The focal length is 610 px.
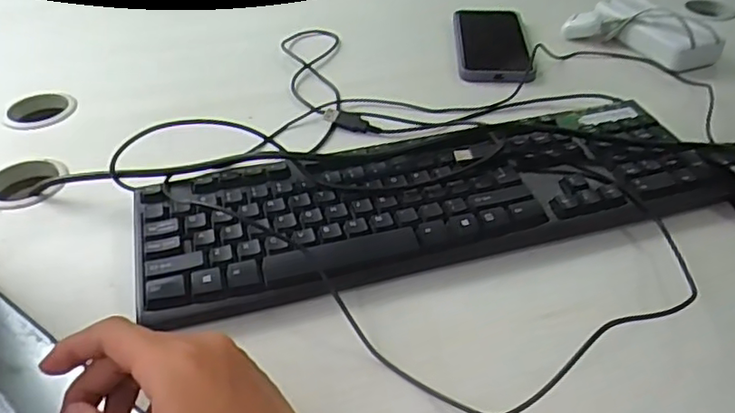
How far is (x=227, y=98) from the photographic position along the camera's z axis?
2.046ft

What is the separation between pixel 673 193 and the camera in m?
0.464

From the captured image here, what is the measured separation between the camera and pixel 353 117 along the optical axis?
576 mm

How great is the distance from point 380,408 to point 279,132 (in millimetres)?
299

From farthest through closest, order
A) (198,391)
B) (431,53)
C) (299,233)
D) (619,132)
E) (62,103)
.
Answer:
(431,53) > (62,103) > (619,132) > (299,233) > (198,391)

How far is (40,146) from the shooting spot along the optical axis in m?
0.567

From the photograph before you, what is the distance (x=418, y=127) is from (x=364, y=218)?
0.485ft

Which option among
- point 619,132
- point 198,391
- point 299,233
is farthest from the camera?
point 619,132

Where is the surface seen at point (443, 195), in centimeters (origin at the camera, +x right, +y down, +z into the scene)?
(5.7, -0.9, 46.0)

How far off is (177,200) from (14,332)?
0.135 meters

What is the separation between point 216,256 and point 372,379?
0.446 ft

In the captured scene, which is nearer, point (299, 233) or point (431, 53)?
point (299, 233)

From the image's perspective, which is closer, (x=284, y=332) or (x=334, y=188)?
(x=284, y=332)

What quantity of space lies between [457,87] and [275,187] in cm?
26.2

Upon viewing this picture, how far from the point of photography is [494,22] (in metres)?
0.718

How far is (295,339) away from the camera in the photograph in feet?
1.268

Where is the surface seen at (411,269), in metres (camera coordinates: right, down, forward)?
(0.030, 0.043, 0.420)

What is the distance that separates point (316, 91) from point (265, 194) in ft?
0.638

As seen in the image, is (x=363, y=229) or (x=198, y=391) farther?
(x=363, y=229)

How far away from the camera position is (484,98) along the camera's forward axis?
1.997 feet

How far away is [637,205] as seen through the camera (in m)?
0.460

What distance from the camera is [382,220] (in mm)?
441

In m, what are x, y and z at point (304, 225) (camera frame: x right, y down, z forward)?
(-0.045, 0.014, 0.437)
